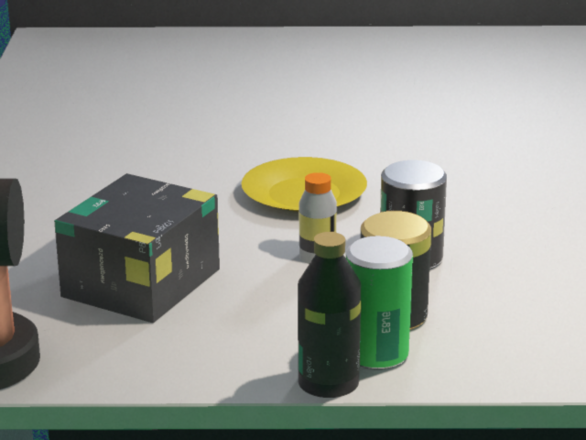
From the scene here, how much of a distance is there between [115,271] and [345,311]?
292 mm

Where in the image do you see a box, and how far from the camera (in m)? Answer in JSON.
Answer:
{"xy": [137, 247], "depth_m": 1.530}

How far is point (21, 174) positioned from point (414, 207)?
56.7 cm

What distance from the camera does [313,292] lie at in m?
1.389

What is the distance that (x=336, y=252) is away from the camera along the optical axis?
138.2 centimetres

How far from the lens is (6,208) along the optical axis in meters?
1.379

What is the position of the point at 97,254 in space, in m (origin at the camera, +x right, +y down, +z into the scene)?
(-0.209, 0.037, 1.563)

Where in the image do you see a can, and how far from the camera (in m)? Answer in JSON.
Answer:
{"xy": [383, 300], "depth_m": 1.439}

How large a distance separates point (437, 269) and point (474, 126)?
0.432 metres

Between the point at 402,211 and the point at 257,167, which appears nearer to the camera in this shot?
the point at 402,211

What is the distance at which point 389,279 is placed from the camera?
143.0 centimetres

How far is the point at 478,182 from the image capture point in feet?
6.165

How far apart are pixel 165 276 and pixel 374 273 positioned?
0.842 feet

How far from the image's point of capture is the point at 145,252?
5.015 feet

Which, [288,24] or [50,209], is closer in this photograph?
[50,209]

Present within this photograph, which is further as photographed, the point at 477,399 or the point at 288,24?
the point at 288,24

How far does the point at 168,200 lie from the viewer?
5.301 ft

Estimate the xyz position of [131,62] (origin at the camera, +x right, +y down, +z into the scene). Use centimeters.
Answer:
(-25.2, -24.5, 228.1)

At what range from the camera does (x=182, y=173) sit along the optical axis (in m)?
1.909
